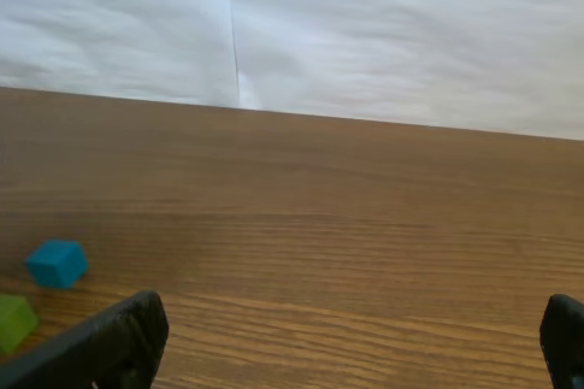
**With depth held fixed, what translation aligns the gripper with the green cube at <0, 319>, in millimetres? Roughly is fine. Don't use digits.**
Left: two hundred thirty millimetres / down: one hundred nineteen millimetres.

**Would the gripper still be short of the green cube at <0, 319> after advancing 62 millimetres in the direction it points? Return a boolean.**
True

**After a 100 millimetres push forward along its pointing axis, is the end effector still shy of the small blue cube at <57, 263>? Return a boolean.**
True

